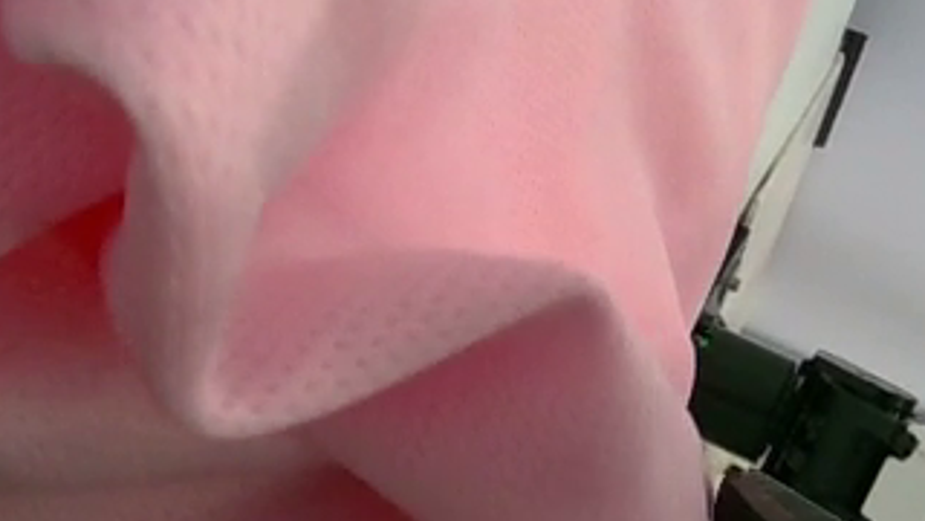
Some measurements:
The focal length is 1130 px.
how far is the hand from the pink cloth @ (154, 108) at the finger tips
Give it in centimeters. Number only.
9.4
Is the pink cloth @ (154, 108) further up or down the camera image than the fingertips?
up
